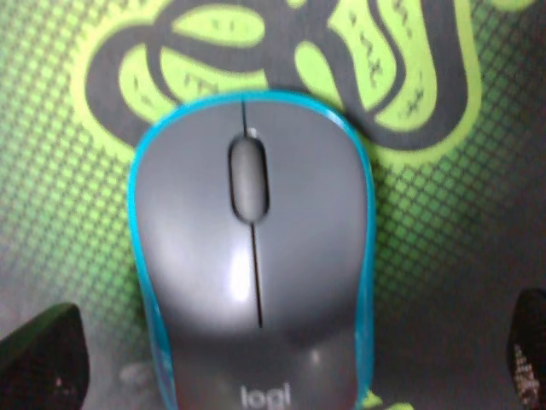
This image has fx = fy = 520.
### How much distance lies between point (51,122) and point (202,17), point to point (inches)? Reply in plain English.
As the crow flies, point (51,122) to point (202,17) is 1.8 in.

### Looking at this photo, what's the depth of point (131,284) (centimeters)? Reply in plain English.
The distance from the camera to point (131,284) is 14.6 cm.

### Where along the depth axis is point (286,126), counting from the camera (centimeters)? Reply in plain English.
The distance between the lens and point (286,126) is 11.8 cm.

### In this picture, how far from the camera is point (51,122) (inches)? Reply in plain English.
From where the picture was taken, point (51,122) is about 5.2 in away.

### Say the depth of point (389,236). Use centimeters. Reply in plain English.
The camera sees point (389,236) at a depth of 14.5 cm.

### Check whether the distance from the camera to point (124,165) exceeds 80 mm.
Yes

